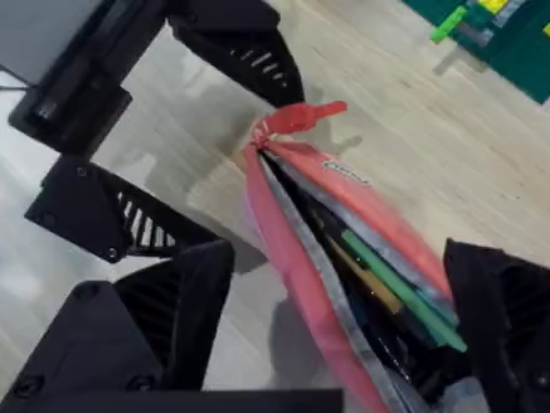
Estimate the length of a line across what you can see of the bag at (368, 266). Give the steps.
Actual size ≈ 8.5 cm
Edge pixels: (298, 306), (420, 238)
Size in the image = √((420 − 298)² + (306 − 238)²) = 140 px
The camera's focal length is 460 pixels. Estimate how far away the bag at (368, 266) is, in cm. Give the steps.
Distance = focal length × actual size / size in the image = 460 × 8.5 / 140 = 27.9 cm
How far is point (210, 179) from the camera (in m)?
0.385
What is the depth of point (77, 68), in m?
0.238
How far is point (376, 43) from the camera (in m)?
0.393
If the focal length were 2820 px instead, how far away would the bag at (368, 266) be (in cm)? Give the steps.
Distance = focal length × actual size / size in the image = 2820 × 8.5 / 140 = 171.2 cm
